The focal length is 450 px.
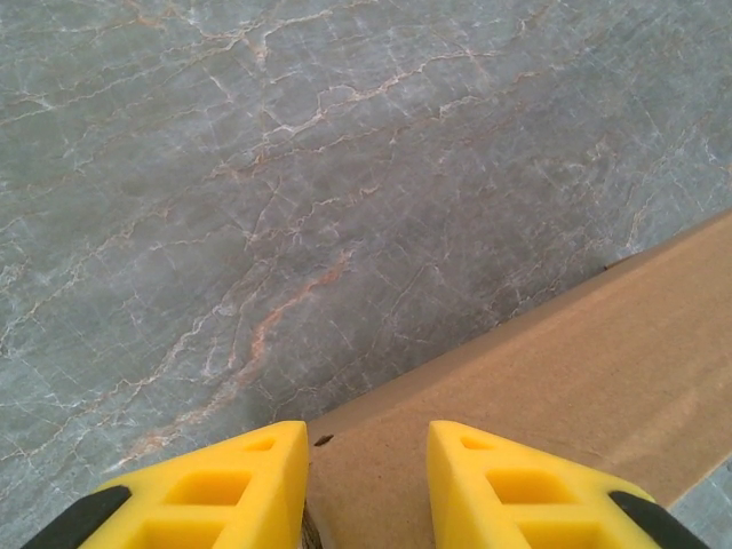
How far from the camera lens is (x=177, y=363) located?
0.824 feet

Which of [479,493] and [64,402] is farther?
[64,402]

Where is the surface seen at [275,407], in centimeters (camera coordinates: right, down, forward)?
(-4.9, 7.6, 25.9)

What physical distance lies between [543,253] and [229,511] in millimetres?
316

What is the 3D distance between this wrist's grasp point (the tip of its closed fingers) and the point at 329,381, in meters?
0.180

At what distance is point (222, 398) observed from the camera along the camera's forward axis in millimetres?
253

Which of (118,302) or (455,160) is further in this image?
(455,160)

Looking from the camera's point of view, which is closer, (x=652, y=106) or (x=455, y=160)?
(x=455, y=160)

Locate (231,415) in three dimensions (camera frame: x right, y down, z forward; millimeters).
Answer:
(-72, 79, 252)

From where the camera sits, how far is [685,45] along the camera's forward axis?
0.435 m

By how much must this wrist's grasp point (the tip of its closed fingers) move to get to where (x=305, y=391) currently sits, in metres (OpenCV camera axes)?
(-0.033, 0.034, 0.172)

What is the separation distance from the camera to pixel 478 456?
74 millimetres

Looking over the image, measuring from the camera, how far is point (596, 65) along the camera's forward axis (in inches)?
15.59

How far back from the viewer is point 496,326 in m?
0.308

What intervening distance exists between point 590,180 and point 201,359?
1.055 feet

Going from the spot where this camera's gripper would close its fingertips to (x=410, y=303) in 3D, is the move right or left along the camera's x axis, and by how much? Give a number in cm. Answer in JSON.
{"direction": "right", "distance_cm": 3.1}

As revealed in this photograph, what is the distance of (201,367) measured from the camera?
9.99 inches

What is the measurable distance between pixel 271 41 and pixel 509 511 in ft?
1.095

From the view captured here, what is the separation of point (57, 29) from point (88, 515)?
0.326 metres

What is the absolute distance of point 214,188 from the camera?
11.03 inches

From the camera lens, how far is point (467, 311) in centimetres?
30.5

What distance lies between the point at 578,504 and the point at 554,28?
43.9cm

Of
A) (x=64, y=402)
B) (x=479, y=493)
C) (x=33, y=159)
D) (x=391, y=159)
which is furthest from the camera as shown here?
(x=391, y=159)

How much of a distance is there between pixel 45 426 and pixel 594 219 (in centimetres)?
38.7

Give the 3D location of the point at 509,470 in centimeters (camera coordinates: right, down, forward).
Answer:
(2.4, 3.1, 7.1)

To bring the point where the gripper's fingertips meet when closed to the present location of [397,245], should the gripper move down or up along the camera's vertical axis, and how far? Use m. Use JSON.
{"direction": "up", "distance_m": 0.055}

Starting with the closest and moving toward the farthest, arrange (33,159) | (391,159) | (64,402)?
1. (64,402)
2. (33,159)
3. (391,159)
